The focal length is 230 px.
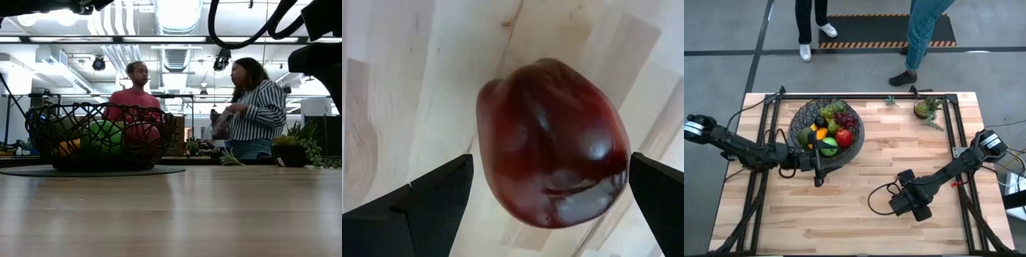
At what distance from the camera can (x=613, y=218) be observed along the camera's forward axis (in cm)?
20.6

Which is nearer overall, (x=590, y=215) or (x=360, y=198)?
(x=590, y=215)

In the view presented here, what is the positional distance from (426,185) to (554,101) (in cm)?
5.7

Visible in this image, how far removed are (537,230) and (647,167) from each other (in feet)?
0.489

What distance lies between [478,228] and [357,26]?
17.1 cm

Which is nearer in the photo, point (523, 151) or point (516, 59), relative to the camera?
point (523, 151)

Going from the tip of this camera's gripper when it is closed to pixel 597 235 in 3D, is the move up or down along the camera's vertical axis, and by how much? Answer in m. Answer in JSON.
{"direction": "down", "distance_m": 0.084}

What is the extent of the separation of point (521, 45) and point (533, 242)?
0.571 feet

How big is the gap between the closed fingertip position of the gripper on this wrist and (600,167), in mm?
21

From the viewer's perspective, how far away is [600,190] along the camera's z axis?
9.7cm

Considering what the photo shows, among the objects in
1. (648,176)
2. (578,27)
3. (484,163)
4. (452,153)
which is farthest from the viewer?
(452,153)

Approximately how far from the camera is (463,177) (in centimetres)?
9.6

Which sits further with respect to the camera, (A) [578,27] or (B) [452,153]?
(B) [452,153]

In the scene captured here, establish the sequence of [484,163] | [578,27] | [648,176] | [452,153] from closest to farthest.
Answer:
1. [648,176]
2. [484,163]
3. [578,27]
4. [452,153]

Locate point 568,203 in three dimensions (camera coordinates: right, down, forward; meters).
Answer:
(0.024, 0.032, 0.098)

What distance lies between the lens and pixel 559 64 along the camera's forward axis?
0.111m

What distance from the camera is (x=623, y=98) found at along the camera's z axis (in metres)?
0.156

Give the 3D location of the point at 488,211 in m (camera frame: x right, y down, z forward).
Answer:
(-0.020, 0.070, 0.199)

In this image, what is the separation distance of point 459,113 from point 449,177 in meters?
0.083

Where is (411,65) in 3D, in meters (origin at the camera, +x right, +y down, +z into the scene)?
(-0.062, -0.039, 0.148)

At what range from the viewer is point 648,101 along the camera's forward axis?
15.7cm

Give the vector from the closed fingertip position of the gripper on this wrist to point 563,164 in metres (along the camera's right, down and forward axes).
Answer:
(0.000, -0.003, -0.016)

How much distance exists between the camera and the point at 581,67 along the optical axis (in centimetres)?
14.7

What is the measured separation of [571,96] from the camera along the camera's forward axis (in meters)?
0.097

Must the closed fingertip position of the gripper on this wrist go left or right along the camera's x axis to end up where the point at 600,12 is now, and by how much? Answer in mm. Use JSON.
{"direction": "right", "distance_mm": 32}

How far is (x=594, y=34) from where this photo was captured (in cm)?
13.9

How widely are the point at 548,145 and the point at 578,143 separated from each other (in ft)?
0.041
